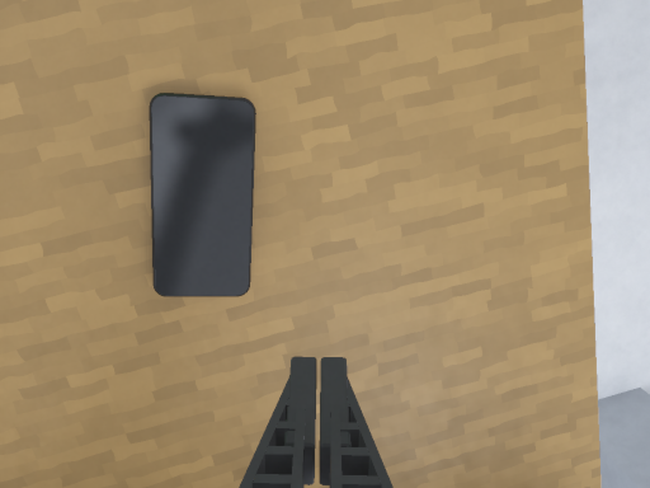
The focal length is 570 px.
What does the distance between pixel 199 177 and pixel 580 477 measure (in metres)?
0.485

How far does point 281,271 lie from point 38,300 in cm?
18.3

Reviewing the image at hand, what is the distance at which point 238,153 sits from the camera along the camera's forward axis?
16.15 inches

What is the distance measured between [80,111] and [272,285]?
0.189 meters

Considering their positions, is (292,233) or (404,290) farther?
(404,290)

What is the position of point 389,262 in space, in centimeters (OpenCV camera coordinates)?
(5.3, 1.5, 46.8)

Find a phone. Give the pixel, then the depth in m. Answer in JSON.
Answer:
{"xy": [202, 193], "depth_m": 0.415}

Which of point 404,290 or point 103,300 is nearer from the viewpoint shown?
point 103,300

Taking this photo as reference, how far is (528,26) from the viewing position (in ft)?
1.401

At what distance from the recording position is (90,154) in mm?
401

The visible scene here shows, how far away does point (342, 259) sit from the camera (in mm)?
460

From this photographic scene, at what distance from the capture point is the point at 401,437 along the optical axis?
52.6 cm

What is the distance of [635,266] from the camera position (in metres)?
1.421

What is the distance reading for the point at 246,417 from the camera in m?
0.490

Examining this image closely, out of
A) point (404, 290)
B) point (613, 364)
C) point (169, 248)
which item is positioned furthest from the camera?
point (613, 364)

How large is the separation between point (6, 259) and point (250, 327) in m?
0.187

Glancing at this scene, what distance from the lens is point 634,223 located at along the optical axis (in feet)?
4.531

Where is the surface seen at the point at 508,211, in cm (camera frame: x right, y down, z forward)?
(15.3, -2.7, 47.2)
